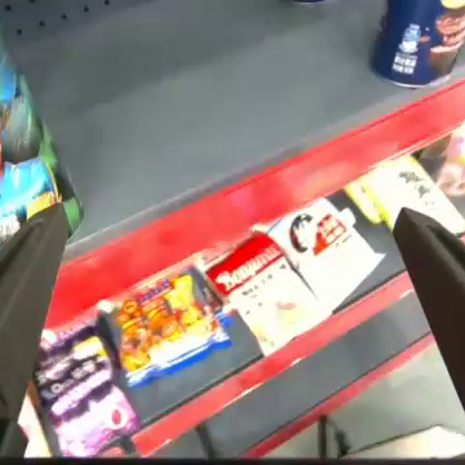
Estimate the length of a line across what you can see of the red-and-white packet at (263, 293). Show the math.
Physical size ≈ 11.1 cm
Opposite edges: (239, 312), (295, 271)
Size in pixels = √((295 - 239)² + (312 - 271)²) = 69 px
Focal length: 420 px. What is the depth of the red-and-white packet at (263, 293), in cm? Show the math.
Depth = focal length × physical size / size in pixels = 420 × 11.1 / 69 = 67.6 cm
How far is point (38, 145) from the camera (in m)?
0.214
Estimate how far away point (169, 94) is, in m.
0.356
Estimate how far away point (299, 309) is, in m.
0.662
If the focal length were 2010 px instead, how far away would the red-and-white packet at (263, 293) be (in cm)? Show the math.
Depth = focal length × physical size / size in pixels = 2010 × 11.1 / 69 = 323.3 cm
